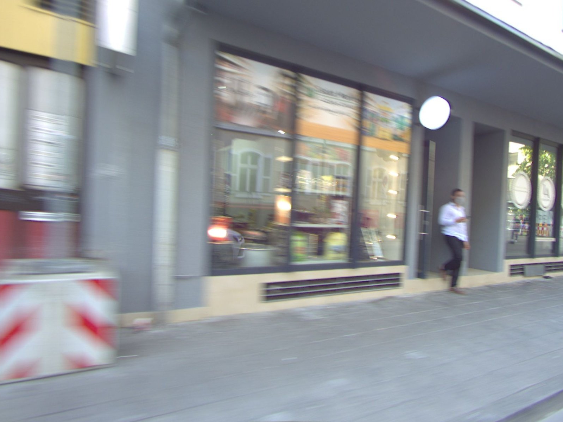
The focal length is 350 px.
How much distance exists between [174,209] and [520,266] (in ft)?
25.2

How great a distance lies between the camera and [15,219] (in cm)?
346

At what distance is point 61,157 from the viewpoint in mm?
3024

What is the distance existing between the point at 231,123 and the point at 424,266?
4912mm

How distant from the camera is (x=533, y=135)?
7783 millimetres

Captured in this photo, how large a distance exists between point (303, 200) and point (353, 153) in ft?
25.9

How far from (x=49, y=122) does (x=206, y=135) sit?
1.54 metres

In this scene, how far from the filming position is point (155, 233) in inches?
149

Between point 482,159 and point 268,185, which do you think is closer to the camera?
point 482,159

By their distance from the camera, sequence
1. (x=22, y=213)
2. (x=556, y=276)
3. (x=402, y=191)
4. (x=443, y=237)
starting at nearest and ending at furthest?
(x=22, y=213), (x=402, y=191), (x=443, y=237), (x=556, y=276)

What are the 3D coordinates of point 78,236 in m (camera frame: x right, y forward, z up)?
(-2.12, 3.69, -0.26)

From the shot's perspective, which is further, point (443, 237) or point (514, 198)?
point (514, 198)

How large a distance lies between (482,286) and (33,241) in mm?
7257

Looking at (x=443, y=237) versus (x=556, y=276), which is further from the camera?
(x=556, y=276)

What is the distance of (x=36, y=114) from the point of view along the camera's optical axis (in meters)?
3.50

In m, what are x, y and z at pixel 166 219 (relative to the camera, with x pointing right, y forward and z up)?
(-1.28, 3.92, -0.09)

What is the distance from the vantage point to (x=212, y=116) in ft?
13.6

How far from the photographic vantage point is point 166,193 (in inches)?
153

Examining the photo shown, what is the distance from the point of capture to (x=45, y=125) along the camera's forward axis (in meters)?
3.55

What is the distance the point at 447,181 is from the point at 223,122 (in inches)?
180

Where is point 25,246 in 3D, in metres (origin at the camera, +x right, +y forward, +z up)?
(-2.50, 3.46, -0.34)

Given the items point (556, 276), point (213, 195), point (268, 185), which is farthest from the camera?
point (268, 185)

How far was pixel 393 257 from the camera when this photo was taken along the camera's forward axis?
6080 mm
